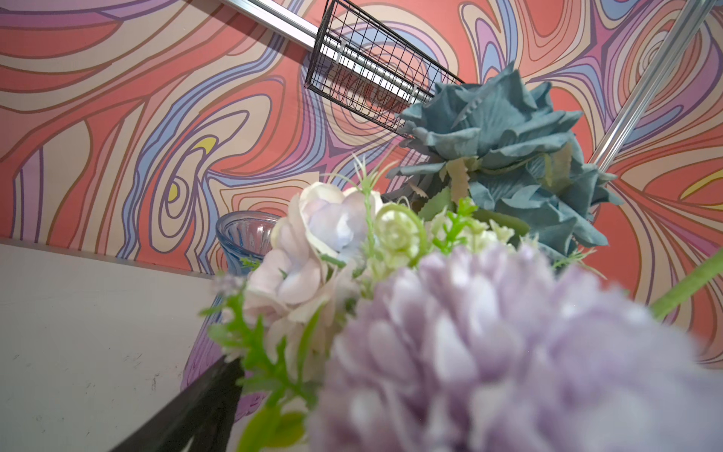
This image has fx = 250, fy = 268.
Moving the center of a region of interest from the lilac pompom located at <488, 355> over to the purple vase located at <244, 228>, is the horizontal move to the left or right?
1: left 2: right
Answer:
1: left
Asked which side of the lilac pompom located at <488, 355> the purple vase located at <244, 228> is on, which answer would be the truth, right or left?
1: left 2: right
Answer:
1: left
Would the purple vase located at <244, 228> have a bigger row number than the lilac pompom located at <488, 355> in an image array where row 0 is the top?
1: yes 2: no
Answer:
2: no
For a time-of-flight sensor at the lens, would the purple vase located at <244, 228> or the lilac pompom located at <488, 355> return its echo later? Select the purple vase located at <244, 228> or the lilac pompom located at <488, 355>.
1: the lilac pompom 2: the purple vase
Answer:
2: the purple vase
